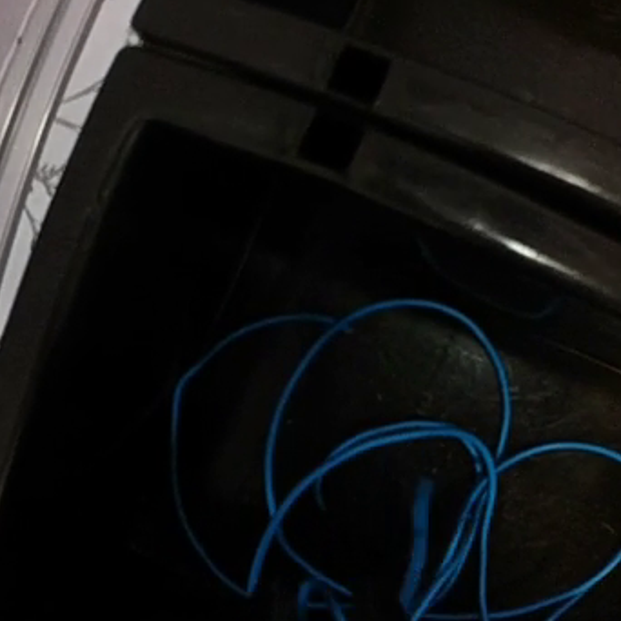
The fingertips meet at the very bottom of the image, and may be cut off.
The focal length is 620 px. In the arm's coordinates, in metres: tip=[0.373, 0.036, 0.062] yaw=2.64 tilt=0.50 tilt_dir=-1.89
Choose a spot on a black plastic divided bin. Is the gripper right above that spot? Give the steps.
Black plastic divided bin: at (224, 202)
Going straight down, the gripper lands at: (346, 508)
Offset right in the picture ~ -0.022 m
Offset up in the picture ~ 0.072 m
Picture right, in the arm's axes = (cos(yaw), sin(yaw)) = (cos(2.64), sin(2.64)) = (-0.877, 0.481)
Picture up, in the arm's axes = (-sin(yaw), cos(yaw)) = (-0.481, -0.877)
Move = offset right * picture right + offset up * picture up = -0.022 * (-0.877, 0.481) + 0.072 * (-0.481, -0.877) = (-0.015, -0.074) m
New position = tip + move = (0.373, 0.036) + (-0.015, -0.074) = (0.358, -0.038) m
Distance to move = sqrt((-0.015)**2 + (-0.074)**2) = 0.076 m
Lined up (within 0.02 m)? 0.076 >= 0.02, so no
